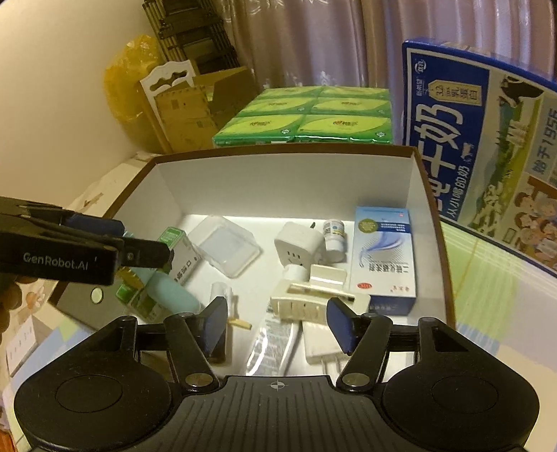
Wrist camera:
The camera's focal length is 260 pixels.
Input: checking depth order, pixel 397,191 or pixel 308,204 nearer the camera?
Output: Pixel 397,191 is closer.
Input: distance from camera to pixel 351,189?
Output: Roughly 12.1 inches from the viewpoint.
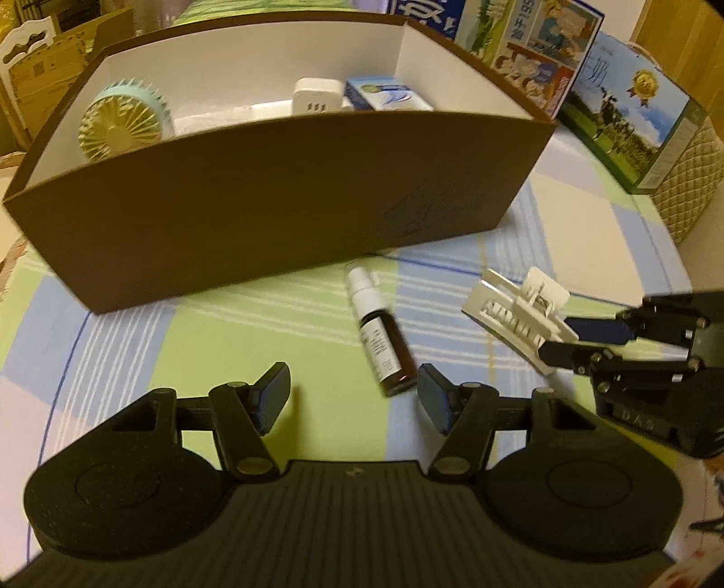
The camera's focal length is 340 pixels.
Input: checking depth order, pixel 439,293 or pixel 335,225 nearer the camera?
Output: Pixel 335,225 is closer.
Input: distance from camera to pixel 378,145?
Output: Roughly 6.4 inches from the viewpoint.
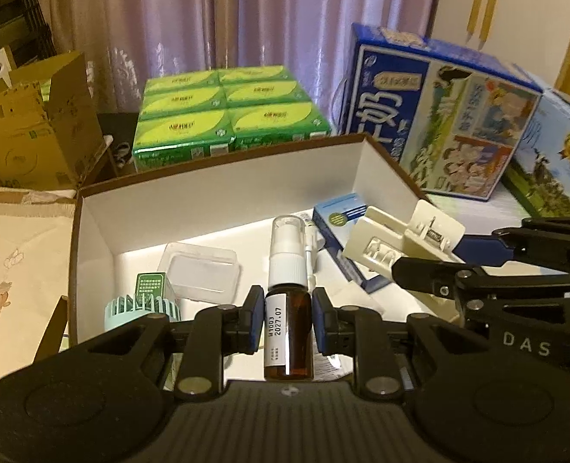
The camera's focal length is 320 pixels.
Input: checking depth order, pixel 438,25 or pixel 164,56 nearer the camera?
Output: Pixel 438,25 is closer.
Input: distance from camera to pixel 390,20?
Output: Roughly 42.1 inches from the viewpoint.
